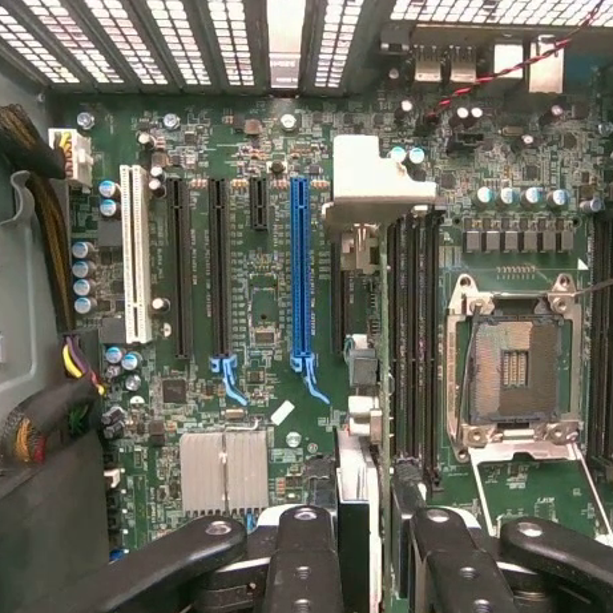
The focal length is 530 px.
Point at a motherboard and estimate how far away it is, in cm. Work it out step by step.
Pixel: (230, 283)
Opposite edges: (78, 310), (595, 319)
Span in pixels = √((595 − 78)² + (319 − 310)²) = 517 px
Real span ≈ 27.3 cm
Distance from the camera = focal length × real span / span in pixels = 530 × 27.3 / 517 = 28.0 cm
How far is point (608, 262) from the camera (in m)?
0.28
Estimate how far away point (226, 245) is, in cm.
26.5
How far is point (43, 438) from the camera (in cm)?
20.3
